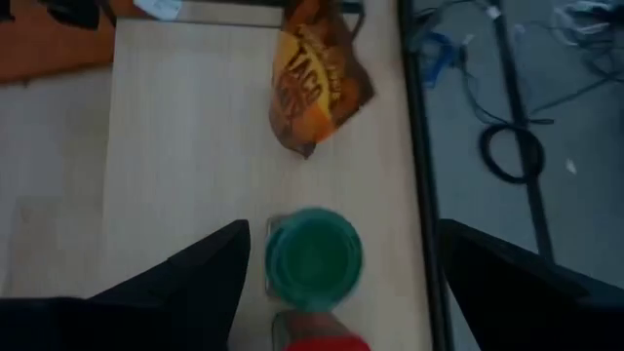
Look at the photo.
Estimate how far from the lens the spot at pixel (x=250, y=124) is. (Unit: mm) Format: JSON
Answer:
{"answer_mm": 262}
Estimate how far from the lens the spot at pixel (x=577, y=201) is. (Unit: mm) Format: JSON
Answer:
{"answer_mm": 1235}
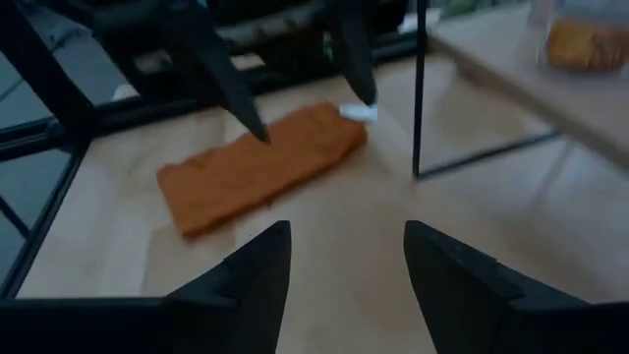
Estimate how far from the lens the spot at pixel (x=256, y=285) is. (Unit: mm) Format: JSON
Answer:
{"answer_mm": 66}
Estimate how far from the lens the spot at pixel (x=60, y=134) is. (Unit: mm) Format: JSON
Answer:
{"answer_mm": 476}
